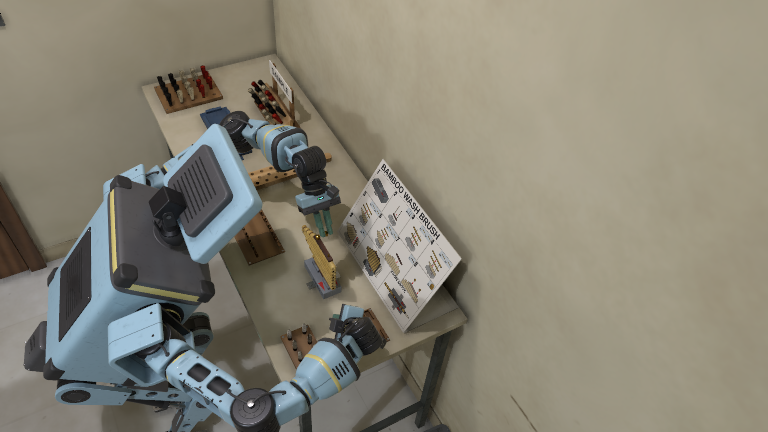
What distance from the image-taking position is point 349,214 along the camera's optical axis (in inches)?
77.01

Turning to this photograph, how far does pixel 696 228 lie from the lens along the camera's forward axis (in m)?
0.990

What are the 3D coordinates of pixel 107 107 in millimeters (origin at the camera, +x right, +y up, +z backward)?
(-1081, 424, -2424)

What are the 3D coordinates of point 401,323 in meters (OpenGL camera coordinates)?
(0.050, -0.307, -1.773)

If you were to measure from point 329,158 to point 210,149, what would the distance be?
2.247ft

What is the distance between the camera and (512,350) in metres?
1.664

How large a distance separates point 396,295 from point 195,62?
1344 mm

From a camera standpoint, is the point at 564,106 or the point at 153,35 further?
the point at 153,35

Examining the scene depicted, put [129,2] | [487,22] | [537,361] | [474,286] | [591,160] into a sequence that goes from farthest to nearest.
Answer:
[129,2], [474,286], [537,361], [487,22], [591,160]

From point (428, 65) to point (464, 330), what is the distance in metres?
0.811

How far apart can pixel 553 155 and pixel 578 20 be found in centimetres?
27.9

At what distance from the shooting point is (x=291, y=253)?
193.2cm

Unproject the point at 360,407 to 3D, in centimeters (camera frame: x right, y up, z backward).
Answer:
(-9.3, -75.8, -245.4)

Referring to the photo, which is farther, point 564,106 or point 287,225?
point 287,225

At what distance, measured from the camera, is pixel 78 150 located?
2493 millimetres

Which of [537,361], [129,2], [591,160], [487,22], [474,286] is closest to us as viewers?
[591,160]

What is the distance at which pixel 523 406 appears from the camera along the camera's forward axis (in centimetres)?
171.5

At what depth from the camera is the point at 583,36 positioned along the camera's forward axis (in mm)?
1068

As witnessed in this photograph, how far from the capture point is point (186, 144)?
2.222m

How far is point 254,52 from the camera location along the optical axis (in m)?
2.583

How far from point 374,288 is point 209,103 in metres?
1.051

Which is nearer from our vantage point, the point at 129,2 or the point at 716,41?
the point at 716,41

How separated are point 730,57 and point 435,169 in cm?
93.2
